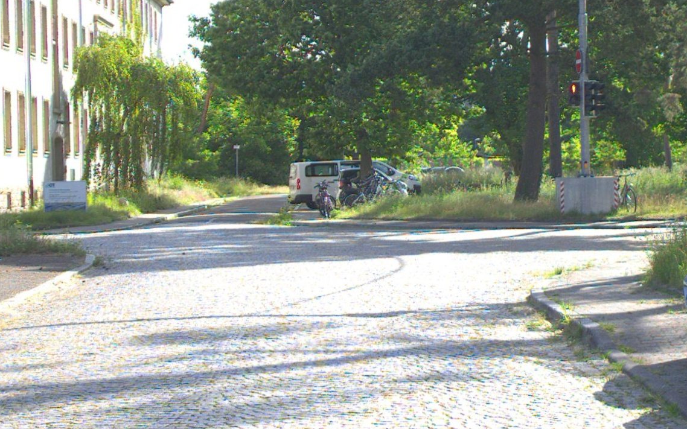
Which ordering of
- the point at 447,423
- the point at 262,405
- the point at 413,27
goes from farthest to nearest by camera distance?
the point at 413,27, the point at 262,405, the point at 447,423

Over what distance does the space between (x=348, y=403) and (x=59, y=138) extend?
6337 cm

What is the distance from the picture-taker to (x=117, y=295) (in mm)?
25559

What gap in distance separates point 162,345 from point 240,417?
538 cm

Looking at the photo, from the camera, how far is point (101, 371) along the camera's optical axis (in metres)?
15.5

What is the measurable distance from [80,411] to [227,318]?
7.78m

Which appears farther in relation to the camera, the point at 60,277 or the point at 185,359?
the point at 60,277

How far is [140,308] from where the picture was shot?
22770mm

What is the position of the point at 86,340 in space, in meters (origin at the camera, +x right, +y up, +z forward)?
(-2.29, -1.12, 18.49)

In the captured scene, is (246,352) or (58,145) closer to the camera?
(246,352)

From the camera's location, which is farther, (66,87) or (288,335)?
(66,87)

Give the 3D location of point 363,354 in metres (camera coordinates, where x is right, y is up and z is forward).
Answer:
(0.16, -1.12, 16.66)

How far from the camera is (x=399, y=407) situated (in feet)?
42.8

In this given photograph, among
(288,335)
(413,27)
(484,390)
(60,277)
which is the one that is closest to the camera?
(484,390)

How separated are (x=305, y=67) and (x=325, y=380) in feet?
187

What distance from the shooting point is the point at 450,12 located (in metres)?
57.3

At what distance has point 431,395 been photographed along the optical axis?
13462 millimetres

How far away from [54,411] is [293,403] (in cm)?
150

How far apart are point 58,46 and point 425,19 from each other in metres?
21.9

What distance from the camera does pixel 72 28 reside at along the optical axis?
79041 millimetres

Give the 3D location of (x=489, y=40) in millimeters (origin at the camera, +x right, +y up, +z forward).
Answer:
(4025, 4784, 57052)

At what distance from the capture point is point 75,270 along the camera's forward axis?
31075mm

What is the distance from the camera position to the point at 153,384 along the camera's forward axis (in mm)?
14428
